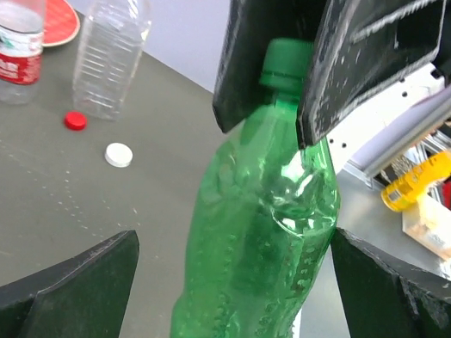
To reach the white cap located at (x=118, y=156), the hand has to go left.
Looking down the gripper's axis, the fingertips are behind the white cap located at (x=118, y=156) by 0.300 meters.
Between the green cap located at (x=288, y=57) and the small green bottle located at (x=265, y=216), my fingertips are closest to the small green bottle.
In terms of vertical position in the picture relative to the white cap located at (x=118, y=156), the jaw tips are further down.
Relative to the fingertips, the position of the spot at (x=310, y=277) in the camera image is lower.
